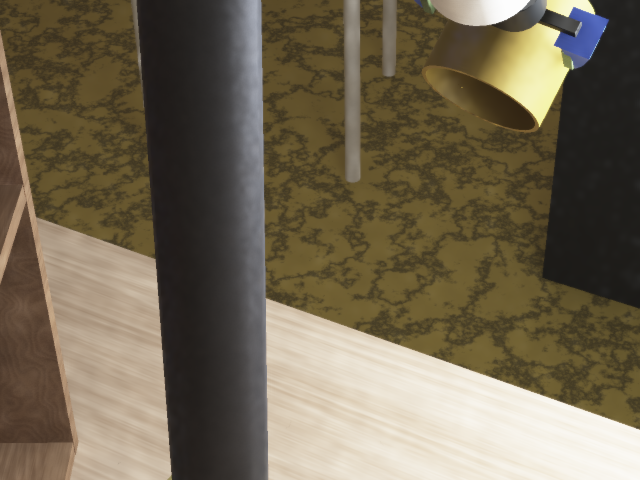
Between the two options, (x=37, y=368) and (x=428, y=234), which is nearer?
(x=37, y=368)

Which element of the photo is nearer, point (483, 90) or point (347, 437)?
point (483, 90)

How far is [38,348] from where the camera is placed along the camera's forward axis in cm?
99.8

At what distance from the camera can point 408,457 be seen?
1.061 meters

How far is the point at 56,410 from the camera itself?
1039 mm

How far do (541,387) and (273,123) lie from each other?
0.858 metres

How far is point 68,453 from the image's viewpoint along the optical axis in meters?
1.052

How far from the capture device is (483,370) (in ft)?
6.765

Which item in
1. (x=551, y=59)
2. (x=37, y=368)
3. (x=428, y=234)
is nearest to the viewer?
(x=551, y=59)

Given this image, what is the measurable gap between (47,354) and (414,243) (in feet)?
4.475

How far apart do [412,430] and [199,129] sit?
0.566 m

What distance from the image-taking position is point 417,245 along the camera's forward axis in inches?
90.88

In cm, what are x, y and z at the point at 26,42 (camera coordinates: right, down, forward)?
(-63.6, -42.8, 288.8)

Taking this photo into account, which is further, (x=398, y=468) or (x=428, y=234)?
(x=428, y=234)

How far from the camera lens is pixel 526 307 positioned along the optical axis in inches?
85.65

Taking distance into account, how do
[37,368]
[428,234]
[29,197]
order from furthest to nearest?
1. [428,234]
2. [37,368]
3. [29,197]

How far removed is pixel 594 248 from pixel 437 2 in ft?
4.652

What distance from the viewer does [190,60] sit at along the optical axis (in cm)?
55.2

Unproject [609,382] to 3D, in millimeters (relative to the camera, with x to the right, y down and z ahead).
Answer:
(442, 218, 2036)

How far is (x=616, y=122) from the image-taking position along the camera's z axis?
6.516ft

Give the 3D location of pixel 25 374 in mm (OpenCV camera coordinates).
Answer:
(-224, 102, 1015)

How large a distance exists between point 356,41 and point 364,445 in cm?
130.7

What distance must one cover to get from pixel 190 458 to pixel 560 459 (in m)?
0.453
